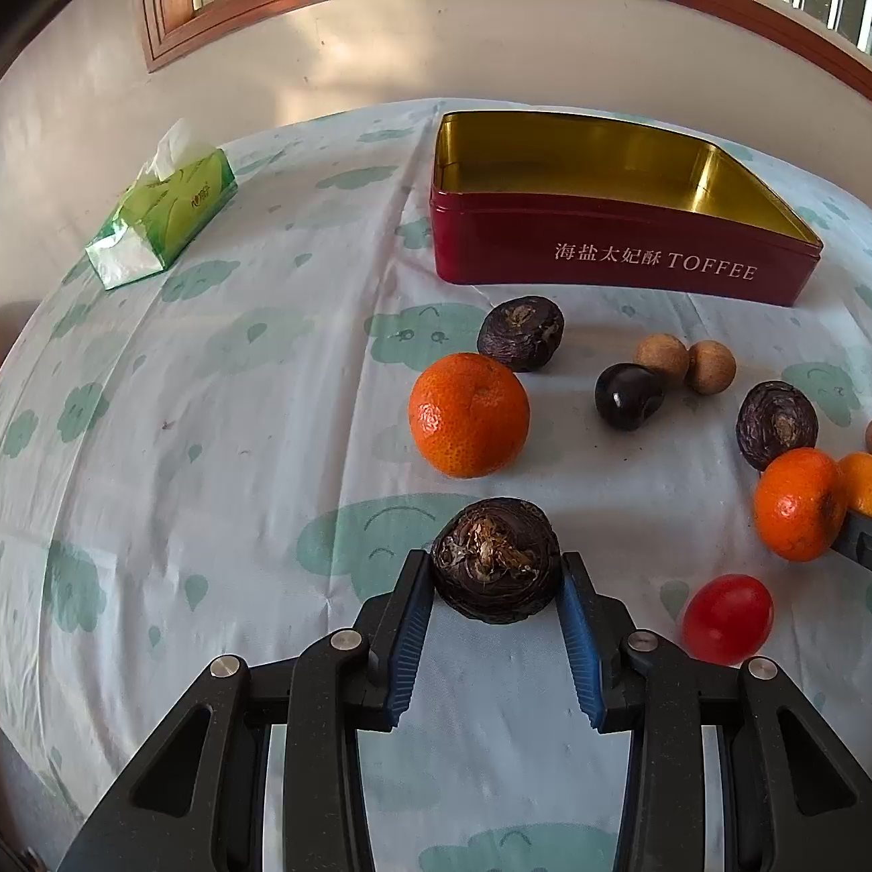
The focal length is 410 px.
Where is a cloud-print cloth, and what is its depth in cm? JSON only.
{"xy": [190, 473], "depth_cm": 14.3}
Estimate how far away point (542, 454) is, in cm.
15.1
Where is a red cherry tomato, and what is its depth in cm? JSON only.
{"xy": [730, 613], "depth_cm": 9.9}
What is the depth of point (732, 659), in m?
0.097
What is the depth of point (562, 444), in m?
0.153
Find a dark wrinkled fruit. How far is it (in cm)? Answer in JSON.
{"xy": [496, 558], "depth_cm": 10.4}
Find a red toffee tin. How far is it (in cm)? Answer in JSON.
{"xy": [536, 198], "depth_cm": 15.5}
